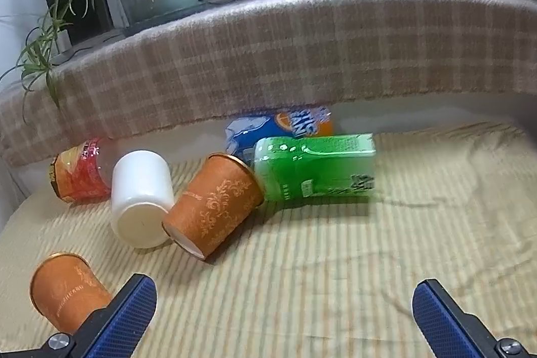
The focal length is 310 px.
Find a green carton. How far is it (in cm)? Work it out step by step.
Location: (317, 164)
Edges: (253, 170), (374, 166)
Size in the image = √((374 − 253)² + (170 − 166)²) = 121 px
Physical size ≈ 11.5 cm
Depth = focal length × physical size ÷ size in the image = 310 × 11.5 ÷ 121 = 29.5 cm
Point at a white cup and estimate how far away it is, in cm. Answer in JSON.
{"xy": [142, 197], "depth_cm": 27.5}
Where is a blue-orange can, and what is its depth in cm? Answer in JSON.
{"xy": [280, 126], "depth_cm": 35.1}
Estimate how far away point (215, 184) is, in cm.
27.7
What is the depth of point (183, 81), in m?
0.361
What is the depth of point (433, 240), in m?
0.253
